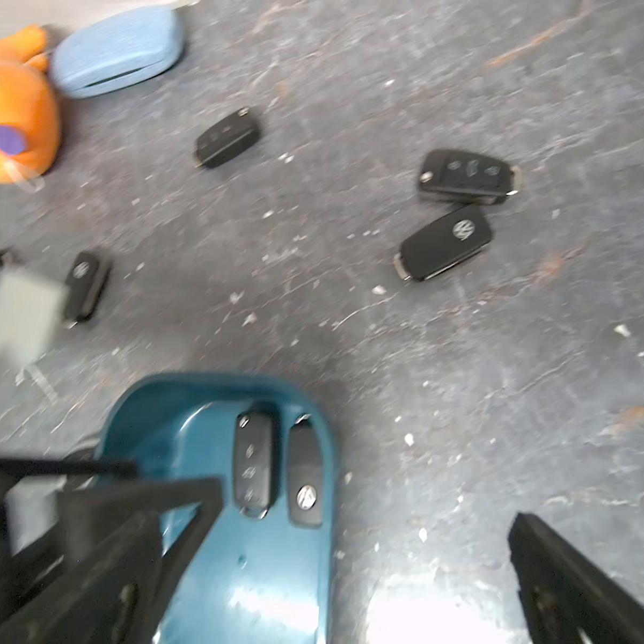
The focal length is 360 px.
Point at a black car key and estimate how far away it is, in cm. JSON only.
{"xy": [451, 240], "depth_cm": 26.0}
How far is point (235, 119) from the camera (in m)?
0.332
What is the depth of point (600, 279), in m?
0.243
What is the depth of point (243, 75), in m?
0.364
